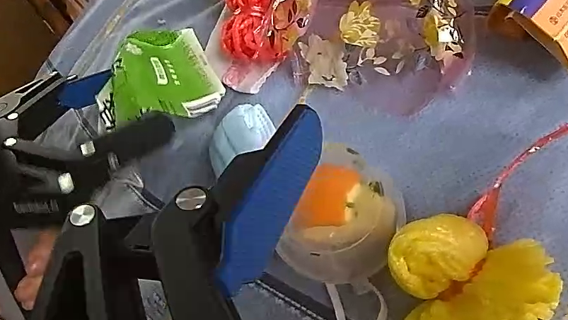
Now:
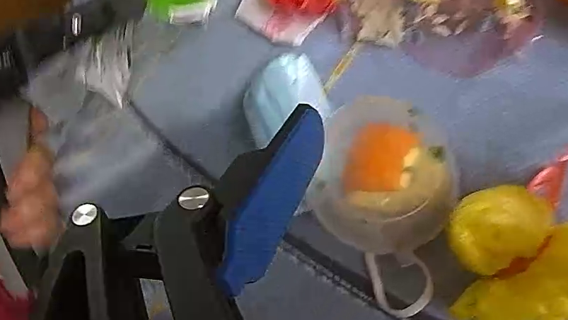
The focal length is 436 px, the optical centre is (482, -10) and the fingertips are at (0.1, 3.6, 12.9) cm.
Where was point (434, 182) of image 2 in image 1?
[375, 215]
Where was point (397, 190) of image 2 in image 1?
[342, 224]
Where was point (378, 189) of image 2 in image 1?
[325, 224]
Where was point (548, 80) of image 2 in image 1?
[482, 112]
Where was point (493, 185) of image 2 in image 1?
[431, 215]
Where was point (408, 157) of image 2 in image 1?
[350, 193]
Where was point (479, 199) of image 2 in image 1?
[413, 228]
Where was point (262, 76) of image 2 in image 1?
[222, 125]
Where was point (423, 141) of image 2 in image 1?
[364, 178]
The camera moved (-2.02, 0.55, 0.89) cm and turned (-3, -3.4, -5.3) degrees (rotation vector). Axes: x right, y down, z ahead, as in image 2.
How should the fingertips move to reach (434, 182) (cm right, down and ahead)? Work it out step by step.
Match in image 1: (375, 215)
Lens distortion: too large to triangulate
Depth ~ 13.0 cm
Right of the camera ~ -1.5 cm
Down from the camera ~ 6.1 cm
From the fingertips = (right, down, depth) - fingertips = (-1.5, 6.1, 13.0) - (0.1, 3.6, 12.9) = (-1.6, 2.5, 0.1) cm
Is that point where the fingertips would close? no
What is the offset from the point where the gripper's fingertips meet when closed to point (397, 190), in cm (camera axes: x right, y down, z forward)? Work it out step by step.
Match in image 1: (342, 224)
Lens distortion: too large to triangulate
Depth ~ 12.4 cm
Right of the camera ~ -2.6 cm
Down from the camera ~ 6.2 cm
From the fingertips = (right, down, depth) - fingertips = (-2.6, 6.2, 12.4) - (0.1, 3.6, 12.9) = (-2.7, 2.6, -0.5) cm
Is that point where the fingertips would close? no
